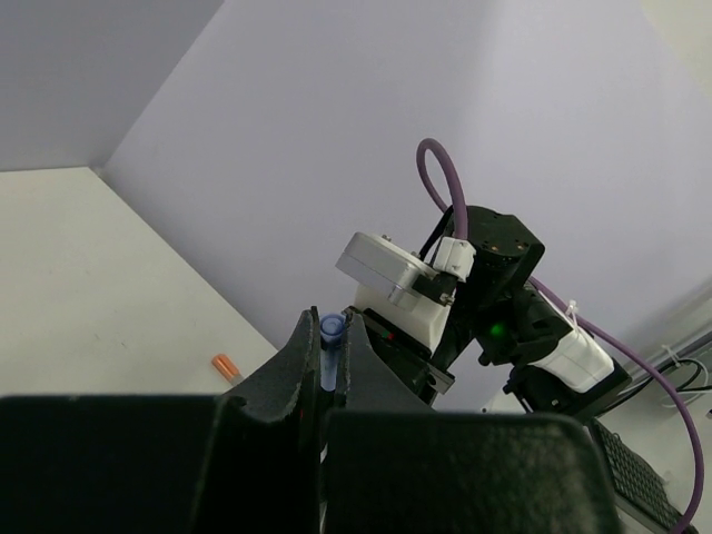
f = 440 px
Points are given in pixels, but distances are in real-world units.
measured distance pixel (507, 30) to pixel (550, 377): 56.1 cm
range delta pixel (196, 162) minus the blue cap at (332, 329): 72.2 cm
3D distance between the blue cap at (332, 329) and pixel (82, 91): 73.9 cm
pixel (507, 30)/pixel (550, 377) farther from lens: pixel (507, 30)
pixel (82, 91) camera distance: 66.4 cm
measured depth of pixel (617, 180): 75.7 cm
pixel (364, 38) observed depth: 74.8 cm
